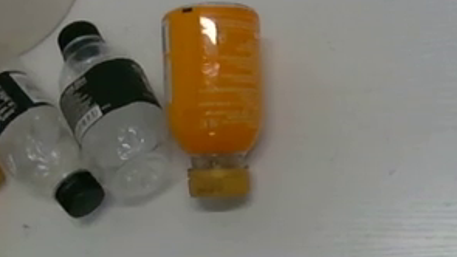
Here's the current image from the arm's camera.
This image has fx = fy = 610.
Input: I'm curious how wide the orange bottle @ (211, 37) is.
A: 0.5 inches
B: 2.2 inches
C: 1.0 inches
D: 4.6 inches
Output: B
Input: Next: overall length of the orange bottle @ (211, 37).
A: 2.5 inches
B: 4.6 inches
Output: B
